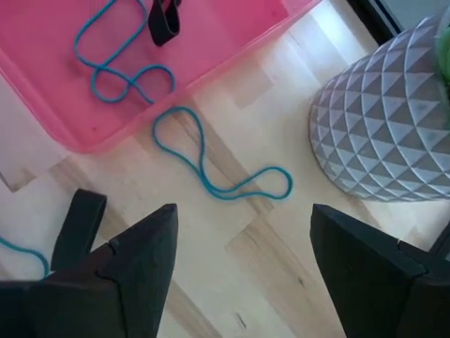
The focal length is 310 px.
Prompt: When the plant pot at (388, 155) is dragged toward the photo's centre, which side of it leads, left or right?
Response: left

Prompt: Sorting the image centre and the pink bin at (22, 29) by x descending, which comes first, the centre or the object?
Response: the centre

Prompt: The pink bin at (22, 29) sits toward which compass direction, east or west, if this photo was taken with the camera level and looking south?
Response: east

